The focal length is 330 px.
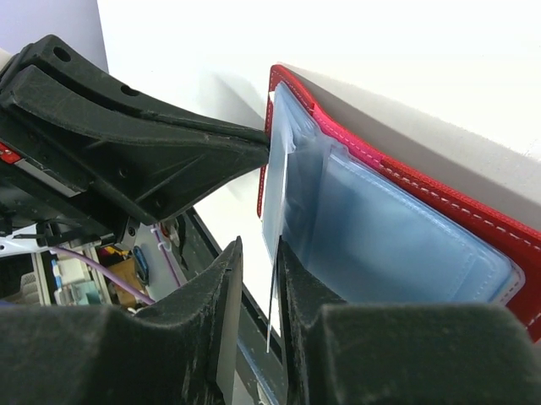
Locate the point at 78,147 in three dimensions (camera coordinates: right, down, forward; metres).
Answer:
(-0.092, -0.027, 0.155)

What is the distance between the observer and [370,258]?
146 mm

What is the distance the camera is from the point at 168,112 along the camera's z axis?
17.5 cm

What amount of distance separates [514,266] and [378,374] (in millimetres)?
98

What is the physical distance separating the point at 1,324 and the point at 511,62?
12.0cm

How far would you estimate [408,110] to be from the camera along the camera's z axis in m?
0.119

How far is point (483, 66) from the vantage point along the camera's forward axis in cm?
9.6

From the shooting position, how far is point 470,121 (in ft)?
0.337

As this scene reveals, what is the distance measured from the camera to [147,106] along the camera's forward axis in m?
0.172

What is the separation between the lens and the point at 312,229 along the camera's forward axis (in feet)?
0.572

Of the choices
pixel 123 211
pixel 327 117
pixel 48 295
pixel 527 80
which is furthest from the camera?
pixel 48 295

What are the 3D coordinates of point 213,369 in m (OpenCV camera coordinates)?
(-0.014, 0.038, 0.075)

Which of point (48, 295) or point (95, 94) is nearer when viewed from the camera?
point (95, 94)

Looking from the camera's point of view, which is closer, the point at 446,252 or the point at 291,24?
the point at 446,252

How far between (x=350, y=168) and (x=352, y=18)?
0.193 ft

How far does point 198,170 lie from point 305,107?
73mm

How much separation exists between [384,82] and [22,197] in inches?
7.17

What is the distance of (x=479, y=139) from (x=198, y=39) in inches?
8.46

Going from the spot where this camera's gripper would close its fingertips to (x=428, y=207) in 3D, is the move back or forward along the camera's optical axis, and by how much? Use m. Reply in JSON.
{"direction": "back", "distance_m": 0.029}

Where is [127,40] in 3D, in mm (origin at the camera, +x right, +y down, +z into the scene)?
(-183, -206, 412)

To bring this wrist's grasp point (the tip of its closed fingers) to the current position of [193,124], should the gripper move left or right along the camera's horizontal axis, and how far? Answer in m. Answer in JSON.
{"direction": "left", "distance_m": 0.037}

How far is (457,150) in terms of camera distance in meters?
0.108

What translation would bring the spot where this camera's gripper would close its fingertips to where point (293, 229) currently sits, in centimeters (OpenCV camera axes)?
(1.7, -0.7, 2.7)

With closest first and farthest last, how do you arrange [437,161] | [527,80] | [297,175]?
[527,80], [437,161], [297,175]

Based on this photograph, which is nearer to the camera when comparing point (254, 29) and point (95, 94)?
point (95, 94)

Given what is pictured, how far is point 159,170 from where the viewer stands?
0.181 meters

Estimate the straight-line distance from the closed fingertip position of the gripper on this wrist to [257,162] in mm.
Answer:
60
